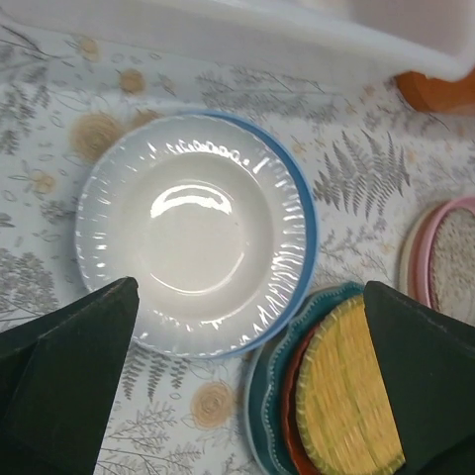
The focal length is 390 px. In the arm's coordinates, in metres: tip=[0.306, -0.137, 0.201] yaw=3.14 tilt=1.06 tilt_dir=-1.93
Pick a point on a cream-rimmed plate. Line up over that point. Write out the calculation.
Cream-rimmed plate: pixel (192, 208)
Spot straight below the gripper: (131, 279)
Offset right in the picture ≈ 0.048 m
Offset up in the picture ≈ 0.060 m
Picture right, in the arm's axes = (cos(yaw), sin(yaw)) = (cos(3.14), sin(3.14)) = (-1.000, 0.002)
Picture up, in the arm's axes = (-sin(yaw), cos(yaw)) = (-0.002, -1.000)
Move = offset right × picture right + offset up × picture up = 0.048 × (-1.000, 0.002) + 0.060 × (-0.002, -1.000) = (-0.048, -0.060) m
New position = tip + move = (0.306, -0.137) + (-0.048, -0.060) = (0.258, -0.197) m
Length of the move = √((-0.048)² + (-0.060)²) = 0.077 m
Lined up before moving (within 0.02 m)? 0.077 ≥ 0.02, so no
